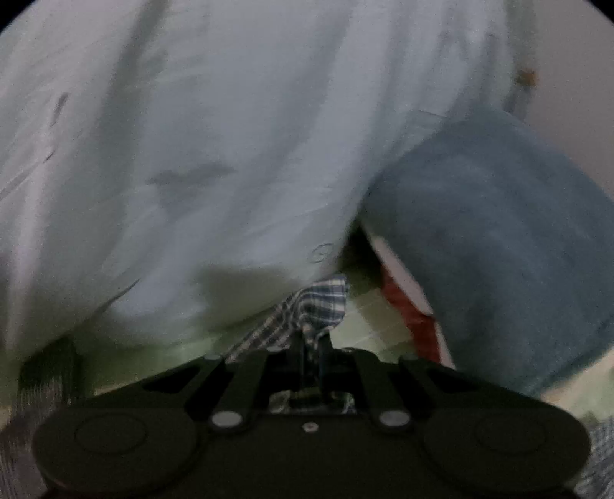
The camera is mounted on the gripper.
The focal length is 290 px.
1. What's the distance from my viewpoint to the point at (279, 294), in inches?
14.2 inches
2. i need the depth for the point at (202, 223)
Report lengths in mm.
247 millimeters
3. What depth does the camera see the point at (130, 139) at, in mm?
171 millimeters
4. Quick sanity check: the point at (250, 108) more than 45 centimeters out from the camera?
no
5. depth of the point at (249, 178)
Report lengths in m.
0.238 meters
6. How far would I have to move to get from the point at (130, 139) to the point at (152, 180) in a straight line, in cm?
4.2 centimeters
